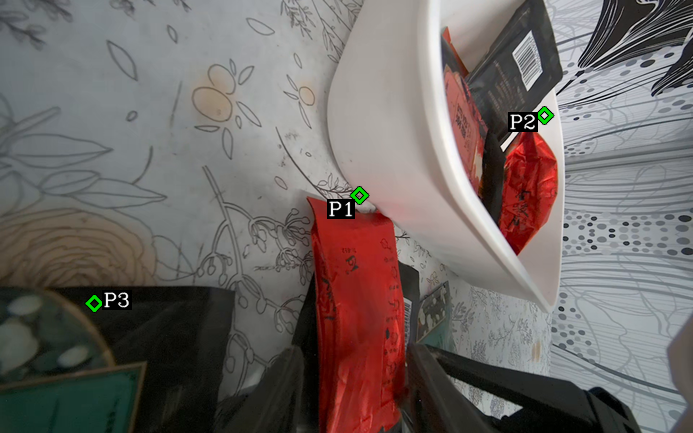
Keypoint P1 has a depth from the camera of 13.6 centimeters.
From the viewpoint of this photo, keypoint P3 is 6.3 centimeters away.
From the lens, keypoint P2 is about 21.6 centimeters away.
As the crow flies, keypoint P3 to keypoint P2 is 30.2 centimeters.
